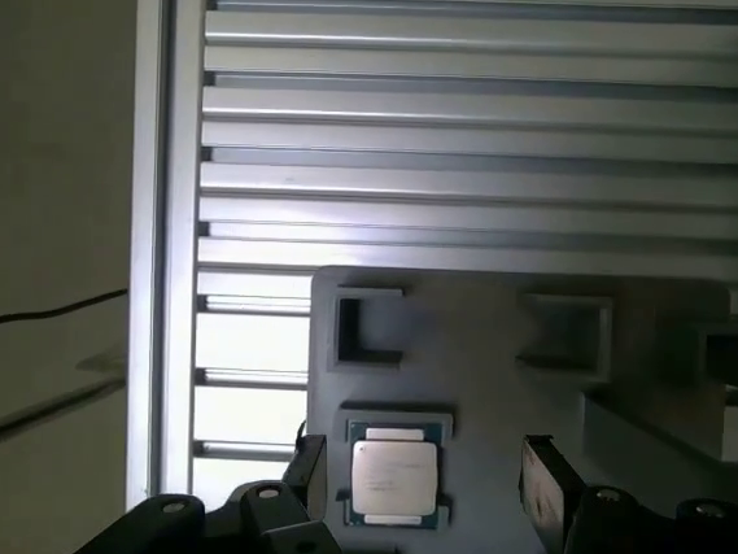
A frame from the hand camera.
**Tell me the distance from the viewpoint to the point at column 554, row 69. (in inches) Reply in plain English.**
The depth of the point at column 554, row 69 is 10.5 in.

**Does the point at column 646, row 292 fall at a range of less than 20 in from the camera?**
yes

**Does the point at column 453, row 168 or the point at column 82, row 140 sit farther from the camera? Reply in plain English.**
Out of the point at column 453, row 168 and the point at column 82, row 140, the one further from the camera is the point at column 82, row 140.

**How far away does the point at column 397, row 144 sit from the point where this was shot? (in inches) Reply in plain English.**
In this image, the depth of the point at column 397, row 144 is roughly 10.7 in.

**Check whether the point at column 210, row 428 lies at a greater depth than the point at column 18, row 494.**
no

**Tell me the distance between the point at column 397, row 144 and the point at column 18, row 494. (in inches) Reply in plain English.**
The vector from the point at column 397, row 144 to the point at column 18, row 494 has a length of 51.0 in.

